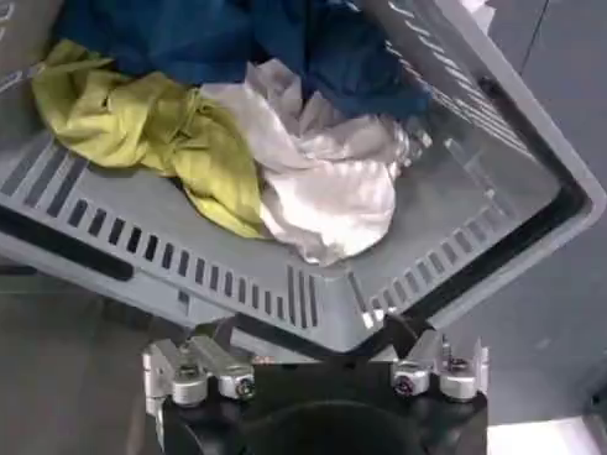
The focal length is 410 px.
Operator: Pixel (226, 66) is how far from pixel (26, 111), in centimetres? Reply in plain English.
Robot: The vector from pixel (26, 111) to pixel (226, 66) has a length of 16.3 cm.
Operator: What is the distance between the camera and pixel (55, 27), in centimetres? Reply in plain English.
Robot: The depth of pixel (55, 27) is 30.4 cm.
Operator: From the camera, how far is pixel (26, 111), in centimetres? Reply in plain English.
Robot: The distance between the lens and pixel (26, 111) is 31.4 cm.
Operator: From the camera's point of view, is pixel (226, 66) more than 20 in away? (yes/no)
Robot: no
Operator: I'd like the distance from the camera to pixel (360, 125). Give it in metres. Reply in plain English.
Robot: Pixel (360, 125) lies at roughly 0.375 m from the camera.
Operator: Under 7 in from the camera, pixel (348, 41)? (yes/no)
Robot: no
